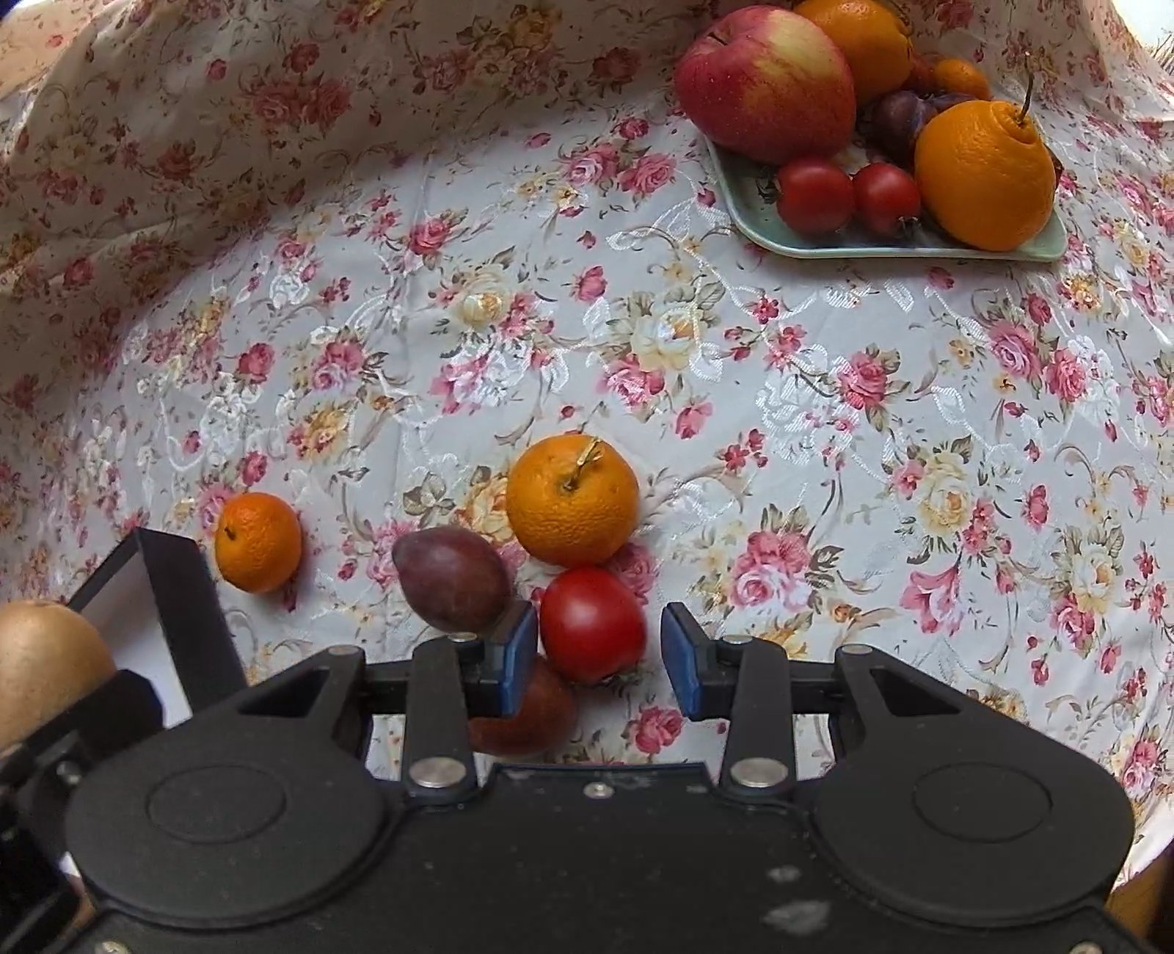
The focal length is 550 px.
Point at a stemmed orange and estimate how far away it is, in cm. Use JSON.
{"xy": [573, 500], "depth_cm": 16.2}
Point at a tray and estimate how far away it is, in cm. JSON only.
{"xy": [756, 199], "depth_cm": 21.1}
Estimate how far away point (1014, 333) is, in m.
0.186
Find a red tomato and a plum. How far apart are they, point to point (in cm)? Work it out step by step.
Red tomato: at (591, 624), depth ≈ 15.9 cm
Plum: at (452, 580), depth ≈ 16.6 cm
Difference in the image plane ≈ 4.5 cm
Depth difference = 16.6 - 15.9 = 0.7 cm
Total distance = sqrt(difference in the image plane^2 + depth difference^2) = sqrt(4.5^2 + 0.7^2) = 4.6 cm
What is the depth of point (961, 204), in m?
0.171
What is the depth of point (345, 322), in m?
0.229
